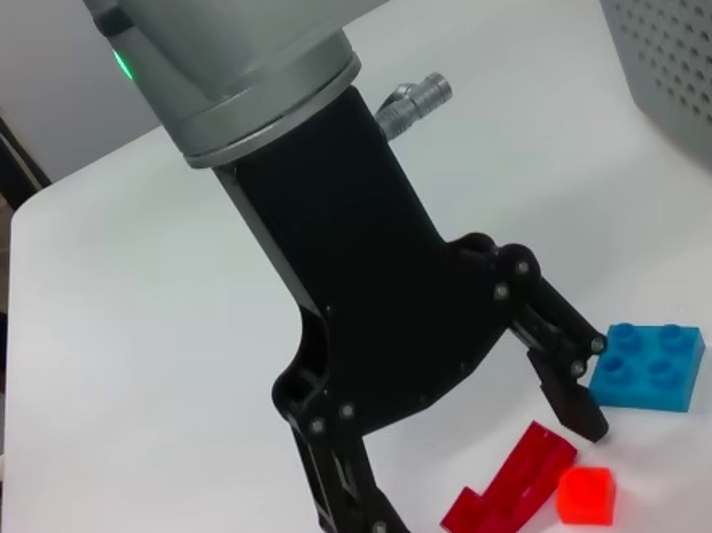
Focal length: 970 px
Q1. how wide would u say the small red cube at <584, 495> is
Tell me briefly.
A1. Approximately 1.7 centimeters.

